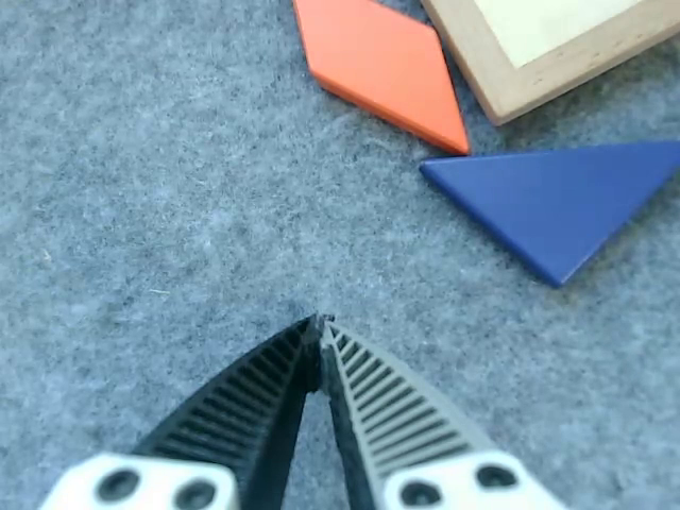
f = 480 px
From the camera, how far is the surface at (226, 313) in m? 0.142 m.
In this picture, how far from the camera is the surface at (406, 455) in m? 0.080 m.
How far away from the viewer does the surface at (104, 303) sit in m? 0.149 m.
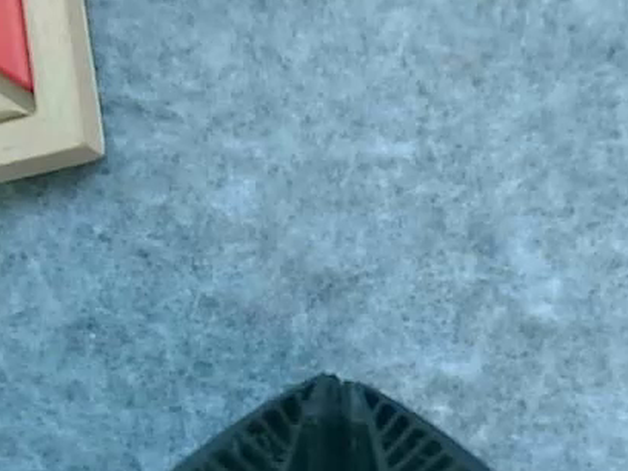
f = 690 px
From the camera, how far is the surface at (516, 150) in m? 0.140 m.
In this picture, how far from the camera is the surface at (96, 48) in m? 0.161 m.
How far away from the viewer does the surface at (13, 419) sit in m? 0.148 m.
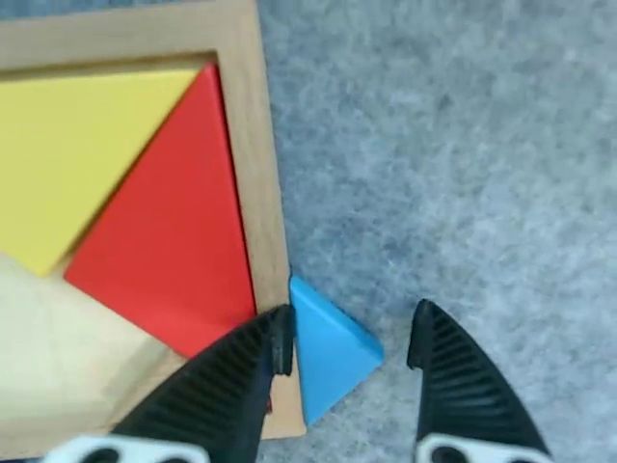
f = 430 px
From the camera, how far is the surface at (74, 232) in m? 0.108 m.
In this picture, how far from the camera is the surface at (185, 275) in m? 0.110 m.
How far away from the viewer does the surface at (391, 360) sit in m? 0.127 m.
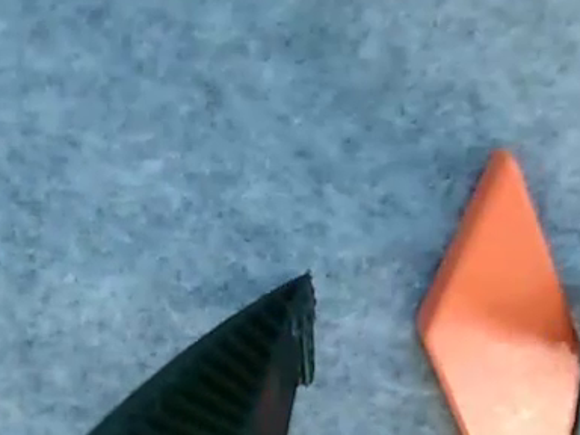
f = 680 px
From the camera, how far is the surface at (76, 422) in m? 0.130 m.
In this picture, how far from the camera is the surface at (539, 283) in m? 0.113 m.
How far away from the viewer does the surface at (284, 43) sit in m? 0.112 m.
